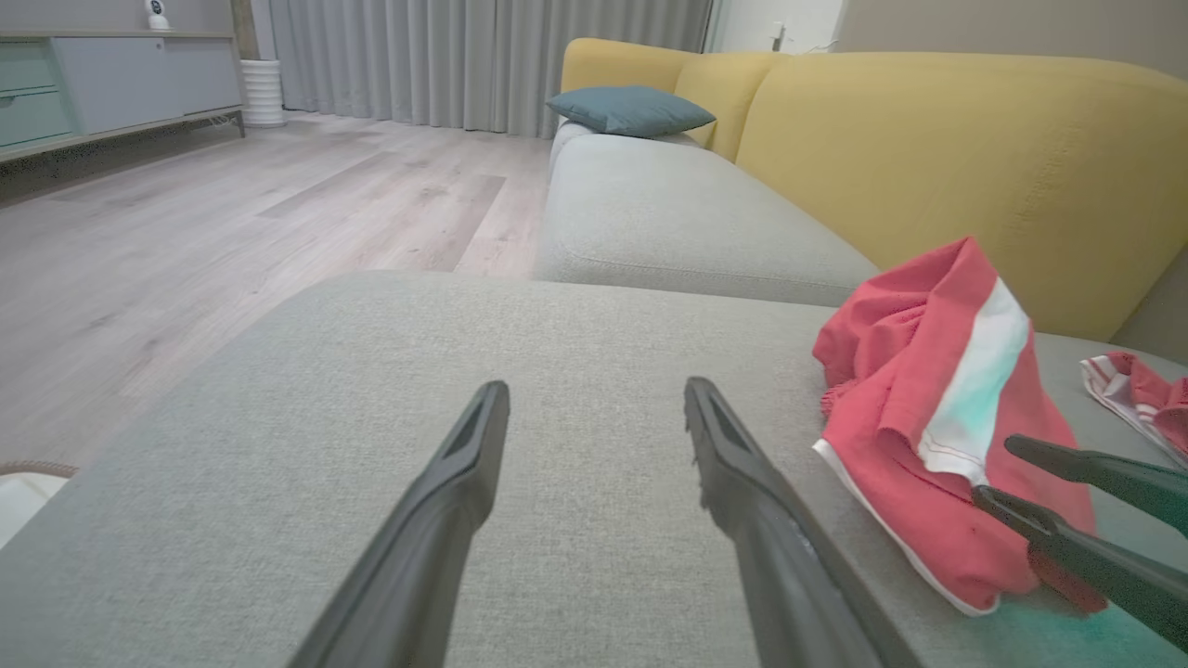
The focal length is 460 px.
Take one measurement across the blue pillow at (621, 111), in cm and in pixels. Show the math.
Physical size ≈ 57.0 cm
Opposite edges: (556, 111), (707, 111)
Size in pixels = 707 - 556 = 151 px
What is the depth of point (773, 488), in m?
0.073
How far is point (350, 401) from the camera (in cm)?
27.9
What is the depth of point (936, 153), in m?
0.694
